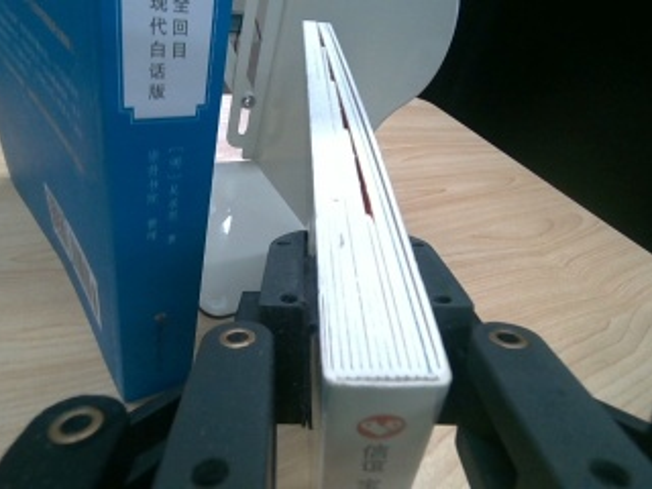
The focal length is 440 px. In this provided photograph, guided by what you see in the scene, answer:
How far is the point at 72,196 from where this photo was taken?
0.143 metres

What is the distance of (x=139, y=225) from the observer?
11.7 centimetres

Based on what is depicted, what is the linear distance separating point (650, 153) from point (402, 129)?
0.721 metres

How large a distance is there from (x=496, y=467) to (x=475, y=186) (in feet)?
1.171

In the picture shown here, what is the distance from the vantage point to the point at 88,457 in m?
0.052

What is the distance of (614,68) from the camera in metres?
0.962

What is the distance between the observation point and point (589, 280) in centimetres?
32.6

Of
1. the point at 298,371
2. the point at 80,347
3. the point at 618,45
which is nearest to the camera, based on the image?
the point at 298,371

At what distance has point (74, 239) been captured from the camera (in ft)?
0.535

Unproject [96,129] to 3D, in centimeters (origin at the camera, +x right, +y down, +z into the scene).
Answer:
(-5.3, -2.7, 9.9)

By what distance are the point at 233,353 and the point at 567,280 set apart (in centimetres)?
31.1

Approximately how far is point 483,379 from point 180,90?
0.280 ft

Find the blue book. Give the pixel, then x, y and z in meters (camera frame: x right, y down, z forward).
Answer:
[115,174], at (-0.051, -0.017, 0.104)

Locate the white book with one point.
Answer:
[369, 306]

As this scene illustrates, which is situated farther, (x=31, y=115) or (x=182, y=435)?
(x=31, y=115)

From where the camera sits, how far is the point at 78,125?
0.112 m

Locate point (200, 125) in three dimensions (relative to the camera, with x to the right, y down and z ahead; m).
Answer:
(-0.031, -0.029, 0.108)

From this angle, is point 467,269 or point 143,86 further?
point 467,269

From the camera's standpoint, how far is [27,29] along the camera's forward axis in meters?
0.126
